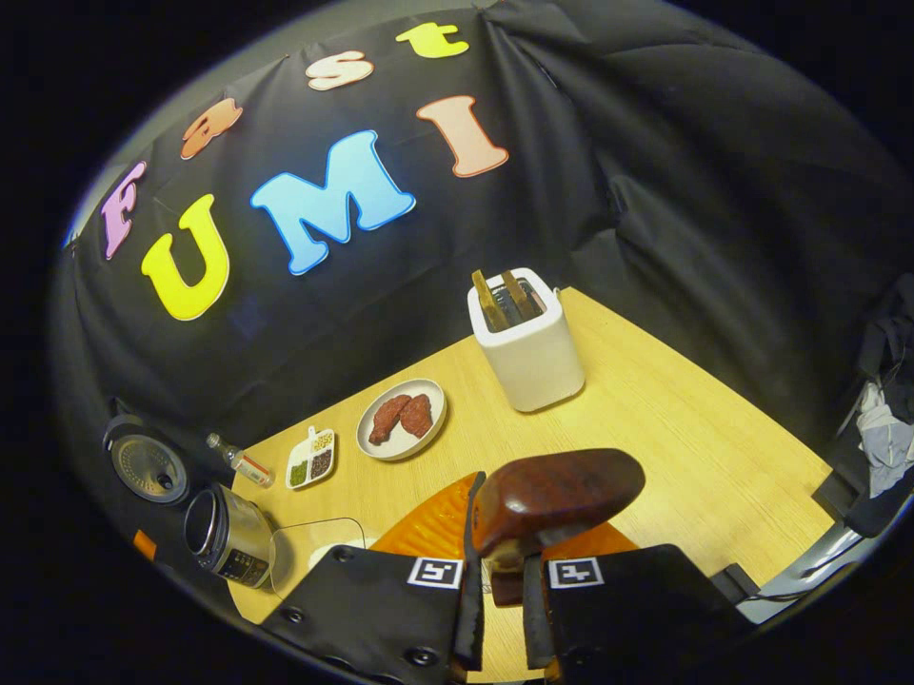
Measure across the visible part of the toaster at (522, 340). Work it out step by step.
Physical size ≈ 10.8 cm
Opposite edges: (485, 354), (567, 324)
Apparent size = √((567 - 485)² + (354 - 324)²) = 87 px
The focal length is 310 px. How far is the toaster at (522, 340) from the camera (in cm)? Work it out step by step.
Depth = focal length × physical size / apparent size = 310 × 10.8 / 87 = 38.5 cm
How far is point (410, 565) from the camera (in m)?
0.06
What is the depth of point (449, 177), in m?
0.62
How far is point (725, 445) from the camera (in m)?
0.28
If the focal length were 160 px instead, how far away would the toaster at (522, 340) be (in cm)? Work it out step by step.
Depth = focal length × physical size / apparent size = 160 × 10.8 / 87 = 19.9 cm
